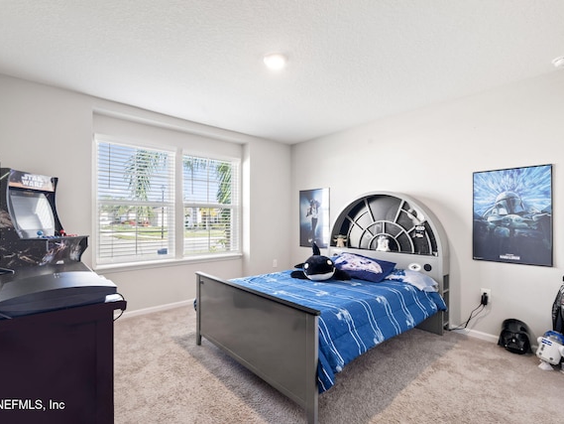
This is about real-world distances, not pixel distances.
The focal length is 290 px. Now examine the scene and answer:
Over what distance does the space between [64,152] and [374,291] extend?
3.36 metres

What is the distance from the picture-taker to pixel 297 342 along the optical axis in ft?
6.04

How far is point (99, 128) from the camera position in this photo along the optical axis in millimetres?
3386

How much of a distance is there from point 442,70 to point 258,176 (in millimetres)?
2843

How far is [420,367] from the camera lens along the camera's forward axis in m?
2.46

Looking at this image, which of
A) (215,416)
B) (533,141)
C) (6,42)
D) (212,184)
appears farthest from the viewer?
(212,184)

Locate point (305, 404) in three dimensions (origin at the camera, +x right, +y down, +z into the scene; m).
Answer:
(0.14, 1.15, 1.77)

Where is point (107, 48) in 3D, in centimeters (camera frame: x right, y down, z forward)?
(-136, -127, 224)

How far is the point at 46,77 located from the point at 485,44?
12.4 ft

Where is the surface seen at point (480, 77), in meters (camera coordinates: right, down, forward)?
(1.83, -1.24, 2.79)

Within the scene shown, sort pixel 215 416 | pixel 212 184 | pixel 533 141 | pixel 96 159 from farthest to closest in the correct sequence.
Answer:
pixel 212 184 → pixel 96 159 → pixel 533 141 → pixel 215 416

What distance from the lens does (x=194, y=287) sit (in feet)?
13.5

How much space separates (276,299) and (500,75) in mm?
2841

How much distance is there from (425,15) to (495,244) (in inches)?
88.7

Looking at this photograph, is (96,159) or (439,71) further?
(96,159)

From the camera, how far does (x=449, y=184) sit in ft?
10.9

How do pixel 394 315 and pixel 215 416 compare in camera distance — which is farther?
pixel 394 315

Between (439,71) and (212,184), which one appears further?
(212,184)

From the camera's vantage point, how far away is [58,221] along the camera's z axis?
267 centimetres

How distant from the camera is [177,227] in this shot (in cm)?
403

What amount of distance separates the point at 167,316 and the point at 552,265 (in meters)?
3.99

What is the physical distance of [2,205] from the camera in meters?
2.12

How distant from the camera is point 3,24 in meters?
1.96
